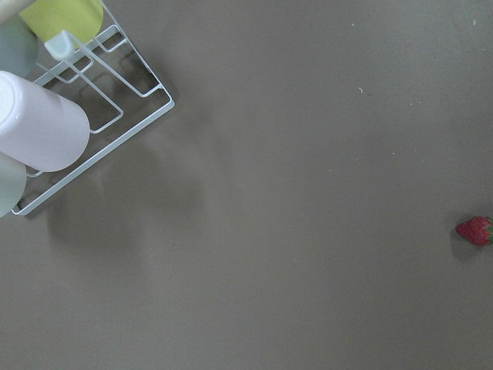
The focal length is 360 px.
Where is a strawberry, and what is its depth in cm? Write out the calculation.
Location: (476, 230)
Opposite edges: (474, 217), (474, 243)
Apparent size = 243 - 217 = 26 px
True size ≈ 2.7 cm
Distance from the camera = focal length * true size / apparent size = 360 * 2.7 / 26 = 37.4 cm
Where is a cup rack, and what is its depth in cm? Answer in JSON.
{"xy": [113, 90], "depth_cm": 44.8}
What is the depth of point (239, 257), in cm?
40.2
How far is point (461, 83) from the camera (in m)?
0.422
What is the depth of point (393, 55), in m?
0.434
